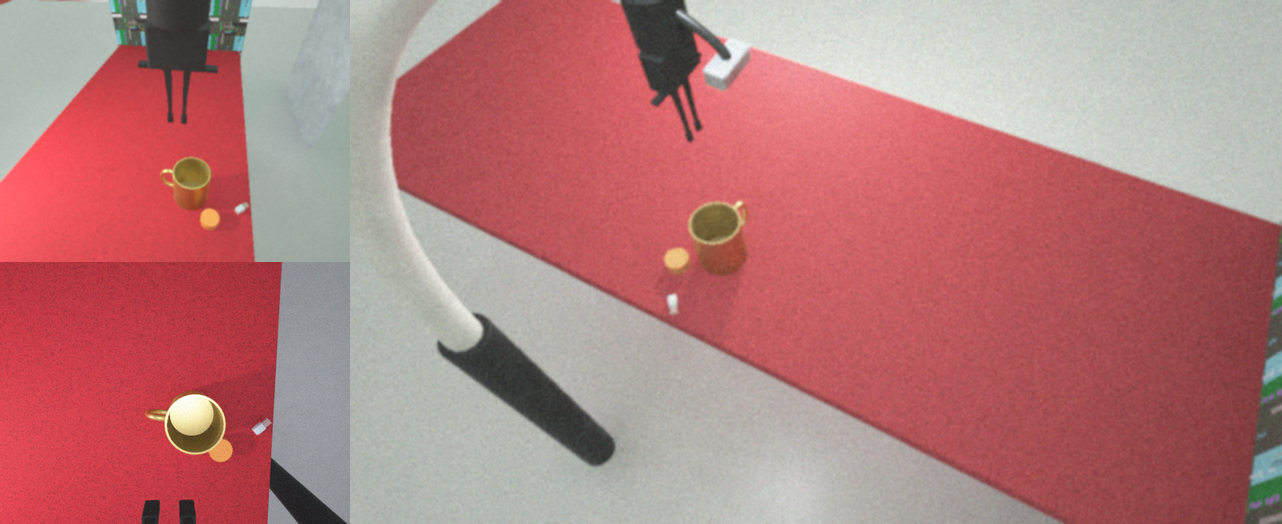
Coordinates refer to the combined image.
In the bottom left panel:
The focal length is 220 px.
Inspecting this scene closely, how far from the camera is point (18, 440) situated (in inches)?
17.31

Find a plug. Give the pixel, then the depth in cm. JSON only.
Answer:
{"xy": [261, 426], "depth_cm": 41.2}

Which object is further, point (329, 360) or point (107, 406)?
point (329, 360)

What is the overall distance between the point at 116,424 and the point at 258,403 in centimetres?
27.7

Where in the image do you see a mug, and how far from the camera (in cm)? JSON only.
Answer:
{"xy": [192, 422], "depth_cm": 42.5}

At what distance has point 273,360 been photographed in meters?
0.418

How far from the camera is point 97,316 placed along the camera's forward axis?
0.420 m

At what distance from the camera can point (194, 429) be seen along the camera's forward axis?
42.6 centimetres

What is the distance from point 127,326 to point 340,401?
114.4 cm

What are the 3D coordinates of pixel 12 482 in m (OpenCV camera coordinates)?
(-0.328, 0.181, 0.446)

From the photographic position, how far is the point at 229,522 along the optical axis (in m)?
0.440

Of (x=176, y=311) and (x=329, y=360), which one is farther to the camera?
(x=329, y=360)

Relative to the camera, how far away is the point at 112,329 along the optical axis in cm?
42.1

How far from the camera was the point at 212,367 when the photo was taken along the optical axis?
422mm

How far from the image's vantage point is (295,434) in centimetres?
110.7

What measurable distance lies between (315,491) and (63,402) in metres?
1.255

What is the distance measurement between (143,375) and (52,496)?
12.07 inches

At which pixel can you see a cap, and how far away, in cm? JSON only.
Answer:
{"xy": [221, 451], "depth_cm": 41.0}

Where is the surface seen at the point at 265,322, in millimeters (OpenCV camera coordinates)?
(170, -132, 414)
